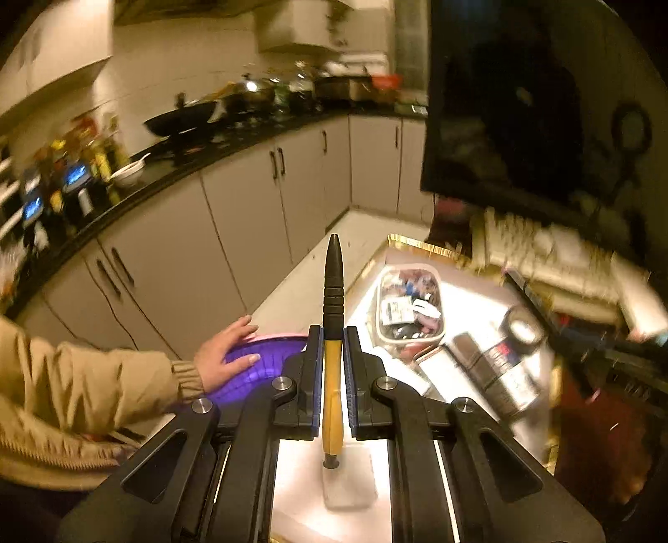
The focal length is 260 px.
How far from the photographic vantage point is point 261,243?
42.72 inches

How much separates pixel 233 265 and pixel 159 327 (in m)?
0.39

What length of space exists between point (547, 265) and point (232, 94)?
1.35m

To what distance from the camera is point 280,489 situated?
13.7 centimetres

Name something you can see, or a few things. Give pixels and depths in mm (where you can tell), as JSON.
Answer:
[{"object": "purple bowl", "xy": [267, 359]}, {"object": "thin yellow pen", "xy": [333, 376], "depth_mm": 101}]

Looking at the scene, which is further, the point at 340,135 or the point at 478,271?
the point at 340,135

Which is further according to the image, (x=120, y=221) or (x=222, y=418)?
(x=120, y=221)

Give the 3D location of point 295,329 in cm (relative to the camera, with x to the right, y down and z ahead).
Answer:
(-15.9, 25.6, 112.8)

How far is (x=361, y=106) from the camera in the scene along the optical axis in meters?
1.40

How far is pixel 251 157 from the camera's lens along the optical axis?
87.5 centimetres

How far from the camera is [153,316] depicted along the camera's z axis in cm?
66.7

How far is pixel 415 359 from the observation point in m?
0.20

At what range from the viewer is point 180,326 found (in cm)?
78.1

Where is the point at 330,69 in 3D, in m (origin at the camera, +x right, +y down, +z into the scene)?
(-0.003, -1.363, 1.334)

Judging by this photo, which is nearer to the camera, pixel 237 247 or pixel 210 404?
pixel 210 404

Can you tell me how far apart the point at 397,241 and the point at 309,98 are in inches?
57.43

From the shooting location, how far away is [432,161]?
1.118 feet

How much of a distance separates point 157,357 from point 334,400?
29.7 cm
